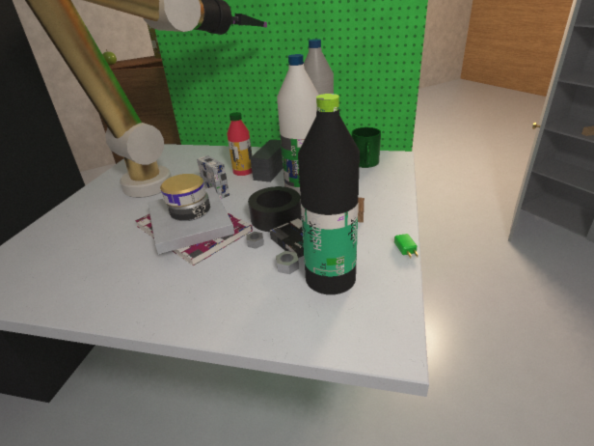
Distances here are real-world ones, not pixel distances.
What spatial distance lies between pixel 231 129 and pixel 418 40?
643 mm

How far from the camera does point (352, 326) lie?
58.7cm

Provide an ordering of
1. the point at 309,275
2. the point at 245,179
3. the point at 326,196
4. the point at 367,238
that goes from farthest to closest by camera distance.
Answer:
1. the point at 245,179
2. the point at 367,238
3. the point at 309,275
4. the point at 326,196

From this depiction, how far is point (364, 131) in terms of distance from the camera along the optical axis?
3.497 ft

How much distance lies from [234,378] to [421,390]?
100.1 centimetres

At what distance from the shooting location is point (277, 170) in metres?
1.037

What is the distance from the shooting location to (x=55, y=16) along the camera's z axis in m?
0.729

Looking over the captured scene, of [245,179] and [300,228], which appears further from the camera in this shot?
[245,179]

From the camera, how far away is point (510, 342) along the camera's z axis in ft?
4.718

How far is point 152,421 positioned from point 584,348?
1512 millimetres

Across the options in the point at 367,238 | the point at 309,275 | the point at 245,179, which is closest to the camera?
the point at 309,275

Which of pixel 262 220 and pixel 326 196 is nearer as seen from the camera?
pixel 326 196

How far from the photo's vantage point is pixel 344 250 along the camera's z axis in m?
0.603

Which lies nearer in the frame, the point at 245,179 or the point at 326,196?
the point at 326,196

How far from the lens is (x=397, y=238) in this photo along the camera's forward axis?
73.6 cm

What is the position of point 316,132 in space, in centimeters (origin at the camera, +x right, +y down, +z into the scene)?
(2.6, -12.1, 52.3)

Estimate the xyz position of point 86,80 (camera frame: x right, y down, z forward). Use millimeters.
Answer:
(-438, -296, 813)

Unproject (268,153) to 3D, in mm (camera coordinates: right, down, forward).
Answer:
(-73, -180, 1006)

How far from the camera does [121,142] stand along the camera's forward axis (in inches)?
35.62

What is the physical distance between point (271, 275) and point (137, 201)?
1.511 ft

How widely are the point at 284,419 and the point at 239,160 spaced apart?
0.822m

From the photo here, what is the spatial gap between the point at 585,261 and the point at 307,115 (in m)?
1.679

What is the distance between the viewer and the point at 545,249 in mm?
1875
